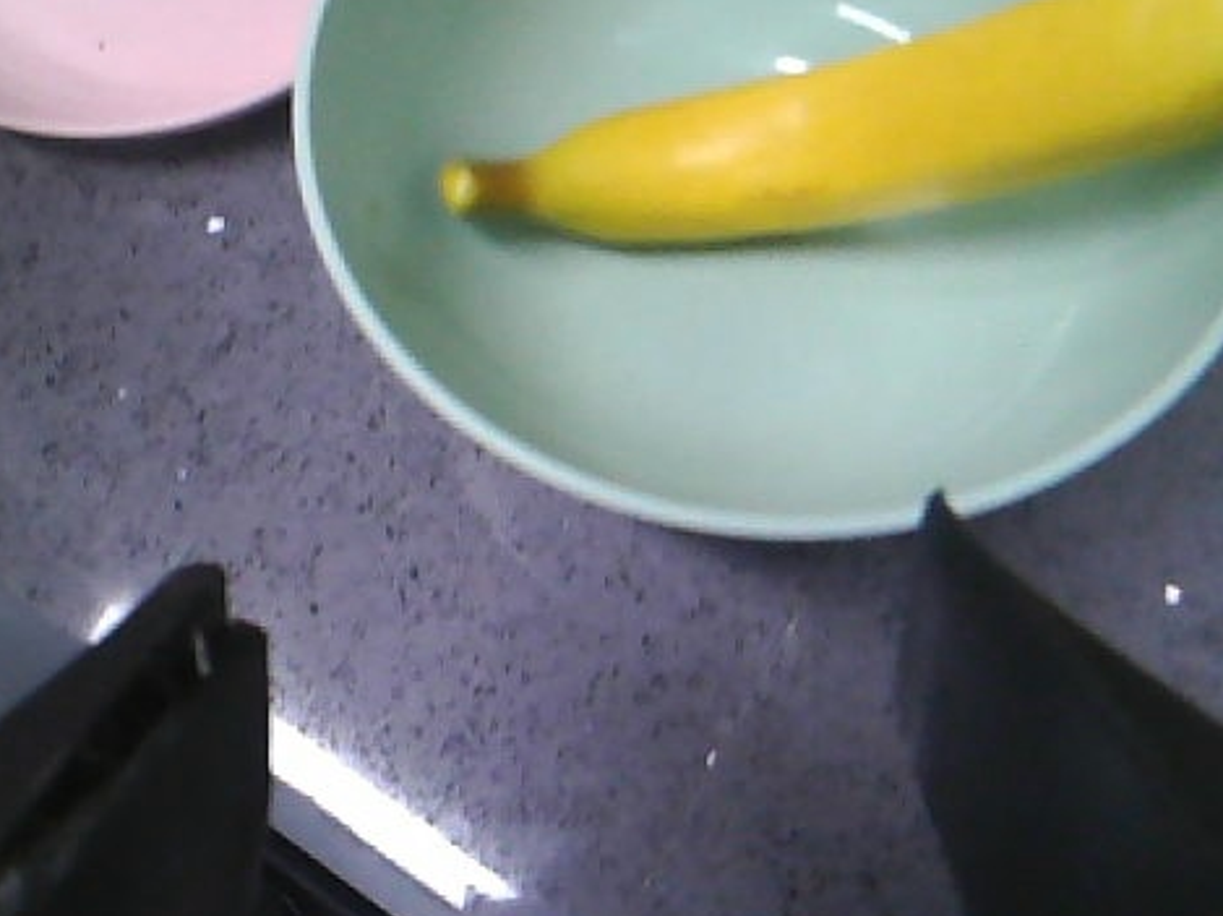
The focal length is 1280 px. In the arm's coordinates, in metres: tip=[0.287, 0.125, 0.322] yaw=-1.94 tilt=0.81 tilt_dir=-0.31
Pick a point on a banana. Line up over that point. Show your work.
Banana: pixel (1179, 50)
Going straight down, the gripper lands at: (632, 810)
Gap right in the picture: about 0.108 m
Gap up in the picture: about 0.120 m
Picture right, in the arm's axes = (cos(yaw), sin(yaw)) = (cos(-1.94), sin(-1.94)) = (-0.361, -0.933)
Picture up, in the arm's axes = (-sin(yaw), cos(yaw)) = (0.933, -0.361)
Move = gap right * picture right + gap up * picture up = 0.108 * (-0.361, -0.933) + 0.120 * (0.933, -0.361) = (0.073, -0.144) m
Goal = tip + move = (0.287, 0.125) + (0.073, -0.144) = (0.360, -0.019) m
Length of the move = sqrt(0.073^2 + (-0.144)^2) = 0.161 m
Lined up to begin with (within 0.02 m)? 0.161 >= 0.02, so no
